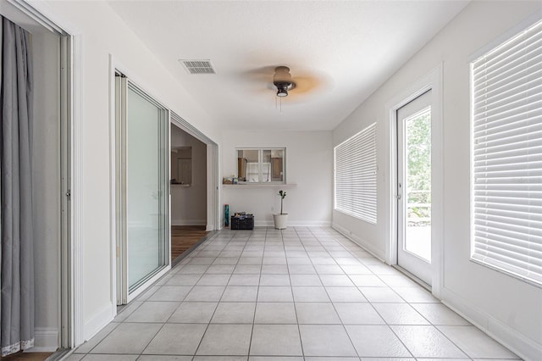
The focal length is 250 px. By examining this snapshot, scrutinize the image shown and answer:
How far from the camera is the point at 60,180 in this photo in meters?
1.64

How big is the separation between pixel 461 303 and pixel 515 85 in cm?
169

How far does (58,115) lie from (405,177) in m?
3.45

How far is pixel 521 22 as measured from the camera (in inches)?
62.1

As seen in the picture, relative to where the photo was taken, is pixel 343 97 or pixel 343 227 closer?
pixel 343 97

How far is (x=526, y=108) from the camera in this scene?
5.17ft

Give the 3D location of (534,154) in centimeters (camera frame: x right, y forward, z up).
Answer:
(160, 152, 16)

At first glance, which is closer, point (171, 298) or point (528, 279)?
point (528, 279)

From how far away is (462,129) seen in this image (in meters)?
2.05

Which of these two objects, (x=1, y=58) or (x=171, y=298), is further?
(x=171, y=298)

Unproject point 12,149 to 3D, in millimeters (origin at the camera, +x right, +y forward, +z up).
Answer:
(-1521, 1470, 182)

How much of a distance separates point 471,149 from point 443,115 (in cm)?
47

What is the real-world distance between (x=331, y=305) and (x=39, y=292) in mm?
2175

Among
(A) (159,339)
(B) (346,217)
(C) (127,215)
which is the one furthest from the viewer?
(B) (346,217)

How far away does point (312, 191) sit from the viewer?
6.79 meters

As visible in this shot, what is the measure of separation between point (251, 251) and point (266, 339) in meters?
2.42

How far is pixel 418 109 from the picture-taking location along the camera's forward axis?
279 cm

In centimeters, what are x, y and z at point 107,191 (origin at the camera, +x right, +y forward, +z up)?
(-129, 197, -9)

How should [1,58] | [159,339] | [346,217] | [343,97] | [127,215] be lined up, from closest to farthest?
[1,58] → [159,339] → [127,215] → [343,97] → [346,217]

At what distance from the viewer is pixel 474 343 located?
1.69 meters

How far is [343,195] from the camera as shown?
19.2 feet

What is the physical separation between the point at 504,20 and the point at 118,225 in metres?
3.28

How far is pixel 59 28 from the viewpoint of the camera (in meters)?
1.59
